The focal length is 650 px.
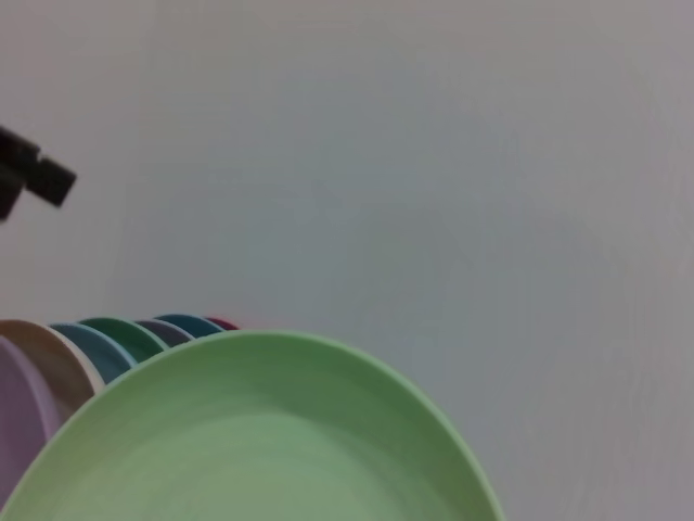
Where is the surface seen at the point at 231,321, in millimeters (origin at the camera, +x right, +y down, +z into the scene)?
(-110, 53, 587)

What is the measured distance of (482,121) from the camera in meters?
0.50

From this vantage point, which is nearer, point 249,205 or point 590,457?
point 590,457

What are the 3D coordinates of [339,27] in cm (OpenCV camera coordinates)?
(-1.2, -19.9, 56.0)

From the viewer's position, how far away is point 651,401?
0.43 metres

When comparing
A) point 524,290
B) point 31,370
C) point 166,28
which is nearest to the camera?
point 31,370

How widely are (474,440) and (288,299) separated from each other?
193 millimetres

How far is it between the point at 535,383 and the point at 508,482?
2.80 inches

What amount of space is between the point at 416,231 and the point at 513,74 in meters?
0.14

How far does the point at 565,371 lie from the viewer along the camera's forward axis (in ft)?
1.49

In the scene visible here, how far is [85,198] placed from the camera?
2.242 ft

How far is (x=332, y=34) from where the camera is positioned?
565 millimetres

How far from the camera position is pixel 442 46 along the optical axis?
51.8 cm

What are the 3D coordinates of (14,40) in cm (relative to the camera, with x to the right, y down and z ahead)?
(-38.0, -24.7, 74.0)

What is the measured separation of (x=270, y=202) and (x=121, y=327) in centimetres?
17.2

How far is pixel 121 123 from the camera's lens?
671 mm

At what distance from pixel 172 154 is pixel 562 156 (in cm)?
36.7

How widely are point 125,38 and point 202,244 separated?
0.24 m

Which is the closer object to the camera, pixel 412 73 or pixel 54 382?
pixel 54 382

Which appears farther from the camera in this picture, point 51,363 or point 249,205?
point 249,205

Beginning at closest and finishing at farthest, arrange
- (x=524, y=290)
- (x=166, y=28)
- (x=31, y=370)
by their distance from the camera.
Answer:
(x=31, y=370) → (x=524, y=290) → (x=166, y=28)

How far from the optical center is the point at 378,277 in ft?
1.73

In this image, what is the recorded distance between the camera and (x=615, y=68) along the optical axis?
454 mm
